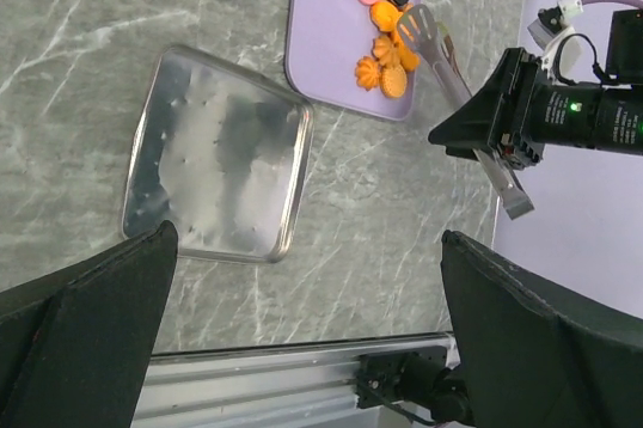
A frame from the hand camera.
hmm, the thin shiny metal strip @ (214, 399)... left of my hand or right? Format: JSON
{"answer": "left"}
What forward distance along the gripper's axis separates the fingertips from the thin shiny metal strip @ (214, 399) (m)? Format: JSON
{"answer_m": 0.046}
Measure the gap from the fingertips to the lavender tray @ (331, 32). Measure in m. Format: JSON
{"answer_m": 0.444}
